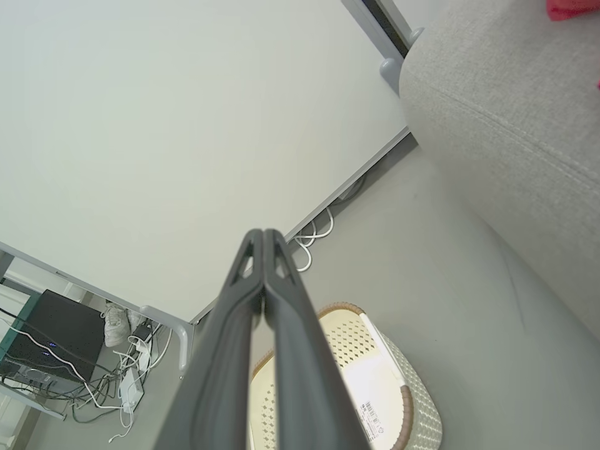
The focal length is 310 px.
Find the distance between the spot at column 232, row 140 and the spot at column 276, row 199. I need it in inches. 7.6 in.
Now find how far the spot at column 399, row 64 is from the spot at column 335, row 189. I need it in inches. 12.5 in.
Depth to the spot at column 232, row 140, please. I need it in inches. 27.0 in.
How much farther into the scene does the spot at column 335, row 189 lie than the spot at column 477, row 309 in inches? 12.0 in.
